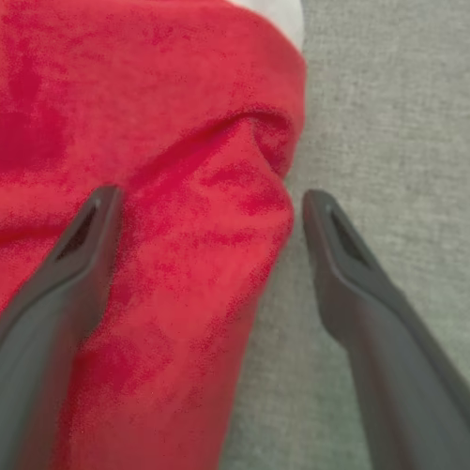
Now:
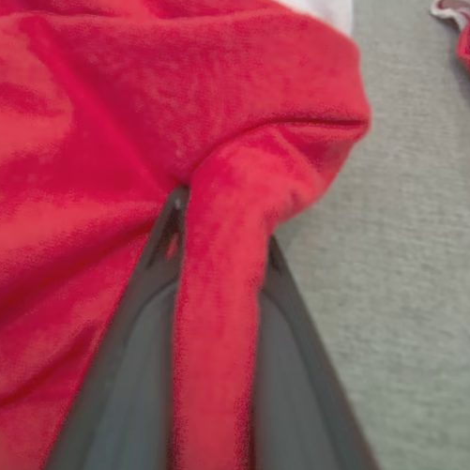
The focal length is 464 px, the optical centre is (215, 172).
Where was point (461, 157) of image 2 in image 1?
out of view
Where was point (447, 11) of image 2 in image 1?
out of view
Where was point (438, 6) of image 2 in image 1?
out of view
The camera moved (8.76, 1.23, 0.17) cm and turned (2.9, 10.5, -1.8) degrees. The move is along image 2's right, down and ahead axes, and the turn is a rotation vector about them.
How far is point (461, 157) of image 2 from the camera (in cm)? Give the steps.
Same point in image 1: out of view, so can't triangulate
Estimated depth ≈ 14.6 cm
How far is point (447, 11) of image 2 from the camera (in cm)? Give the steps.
Same point in image 1: out of view, so can't triangulate
Estimated depth ≈ 19.6 cm
